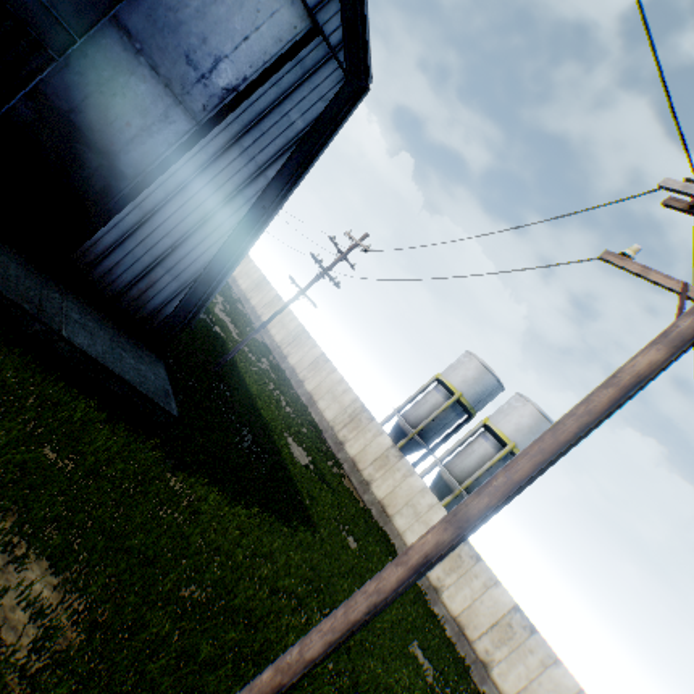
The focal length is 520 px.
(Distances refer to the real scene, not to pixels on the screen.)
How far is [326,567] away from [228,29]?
1698cm

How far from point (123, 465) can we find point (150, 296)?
263 inches

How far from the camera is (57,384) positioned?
37.2ft

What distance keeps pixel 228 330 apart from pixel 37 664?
28930 millimetres

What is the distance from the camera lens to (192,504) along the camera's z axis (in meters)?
13.3

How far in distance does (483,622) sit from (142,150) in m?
25.6

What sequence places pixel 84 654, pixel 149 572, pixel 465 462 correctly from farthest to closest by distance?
pixel 465 462 → pixel 149 572 → pixel 84 654

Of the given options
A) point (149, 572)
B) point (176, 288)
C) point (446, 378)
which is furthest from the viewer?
point (446, 378)

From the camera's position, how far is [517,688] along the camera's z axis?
81.9ft

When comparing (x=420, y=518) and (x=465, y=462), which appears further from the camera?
(x=465, y=462)

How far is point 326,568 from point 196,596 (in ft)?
26.3

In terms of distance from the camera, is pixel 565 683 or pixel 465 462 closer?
pixel 565 683

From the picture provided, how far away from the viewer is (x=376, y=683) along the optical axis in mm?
15672

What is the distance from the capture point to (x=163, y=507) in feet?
40.4

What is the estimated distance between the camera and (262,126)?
14880mm

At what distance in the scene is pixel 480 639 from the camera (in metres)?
26.6

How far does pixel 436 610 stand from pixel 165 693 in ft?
73.7

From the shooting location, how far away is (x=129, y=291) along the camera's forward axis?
1573cm

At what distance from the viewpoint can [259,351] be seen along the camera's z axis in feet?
129

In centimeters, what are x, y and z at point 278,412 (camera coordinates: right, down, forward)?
(-409, 365, 3017)

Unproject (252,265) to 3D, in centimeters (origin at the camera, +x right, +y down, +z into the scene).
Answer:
(-1067, -924, 5620)

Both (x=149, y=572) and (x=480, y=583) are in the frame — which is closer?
(x=149, y=572)

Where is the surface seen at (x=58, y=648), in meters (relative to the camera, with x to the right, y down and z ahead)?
(-4.08, 4.19, 7.34)
